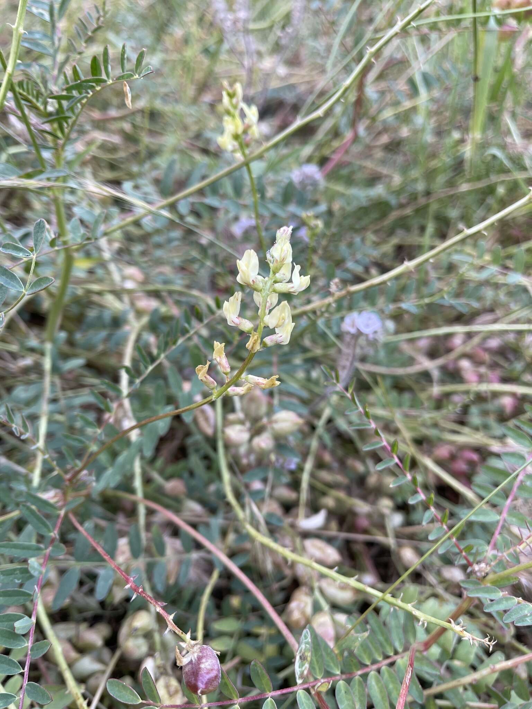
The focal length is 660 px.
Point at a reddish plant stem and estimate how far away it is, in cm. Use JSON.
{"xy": [225, 562], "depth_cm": 20.3}
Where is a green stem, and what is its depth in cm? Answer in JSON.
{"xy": [52, 325], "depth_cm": 26.4}
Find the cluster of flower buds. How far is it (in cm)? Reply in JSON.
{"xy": [265, 310], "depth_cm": 14.5}
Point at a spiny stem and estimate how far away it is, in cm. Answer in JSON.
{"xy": [308, 561], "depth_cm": 19.2}
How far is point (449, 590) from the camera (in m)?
0.247
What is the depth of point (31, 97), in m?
0.198
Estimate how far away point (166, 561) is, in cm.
22.3
